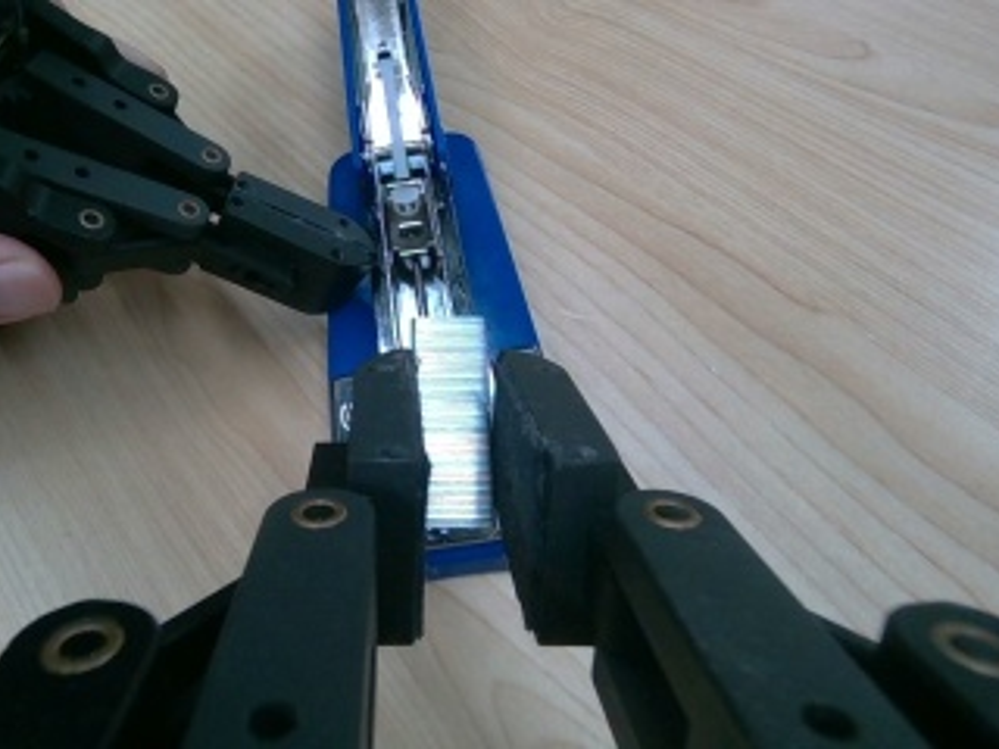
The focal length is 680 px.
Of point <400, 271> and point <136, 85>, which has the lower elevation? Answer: Point <400, 271>.
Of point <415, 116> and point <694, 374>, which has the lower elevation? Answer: Point <694, 374>.
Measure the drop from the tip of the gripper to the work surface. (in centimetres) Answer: ~6.5 cm.
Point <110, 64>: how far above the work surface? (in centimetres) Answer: ~6.7 cm.
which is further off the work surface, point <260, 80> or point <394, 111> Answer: Point <394, 111>.
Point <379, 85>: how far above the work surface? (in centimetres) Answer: ~3.2 cm.
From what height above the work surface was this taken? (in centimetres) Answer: ~16.8 cm.
